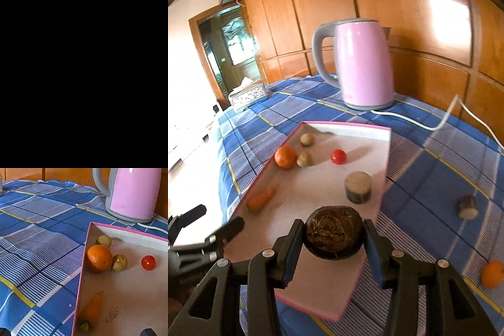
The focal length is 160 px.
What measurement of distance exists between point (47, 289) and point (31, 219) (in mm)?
234

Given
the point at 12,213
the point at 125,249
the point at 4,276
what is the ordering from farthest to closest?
the point at 12,213, the point at 125,249, the point at 4,276

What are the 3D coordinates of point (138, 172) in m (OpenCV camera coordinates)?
(0.133, -0.201, 0.351)

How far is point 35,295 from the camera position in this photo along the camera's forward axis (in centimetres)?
19.0

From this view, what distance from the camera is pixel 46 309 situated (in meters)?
0.174

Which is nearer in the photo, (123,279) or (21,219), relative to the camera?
(123,279)

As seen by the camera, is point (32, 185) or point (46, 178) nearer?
point (32, 185)

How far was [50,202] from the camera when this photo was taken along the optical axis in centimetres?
48.8

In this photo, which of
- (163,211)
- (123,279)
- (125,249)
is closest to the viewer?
(123,279)

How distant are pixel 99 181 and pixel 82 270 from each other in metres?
0.287

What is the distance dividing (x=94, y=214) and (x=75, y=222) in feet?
0.259

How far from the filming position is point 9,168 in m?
0.868

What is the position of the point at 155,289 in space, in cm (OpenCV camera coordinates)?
(11.0, 5.3, 22.4)

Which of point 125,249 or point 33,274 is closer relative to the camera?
point 33,274

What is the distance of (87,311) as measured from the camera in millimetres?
155

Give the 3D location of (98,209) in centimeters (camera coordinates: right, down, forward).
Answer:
(4.3, -12.5, 46.3)

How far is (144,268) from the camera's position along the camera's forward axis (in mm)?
255

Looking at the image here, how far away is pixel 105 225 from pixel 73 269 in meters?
0.123

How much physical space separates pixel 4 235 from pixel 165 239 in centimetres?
33.2

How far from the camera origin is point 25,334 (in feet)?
0.498

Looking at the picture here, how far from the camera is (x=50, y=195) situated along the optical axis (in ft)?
1.797

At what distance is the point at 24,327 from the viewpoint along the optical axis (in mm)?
156

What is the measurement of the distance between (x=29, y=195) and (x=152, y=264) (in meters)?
0.487
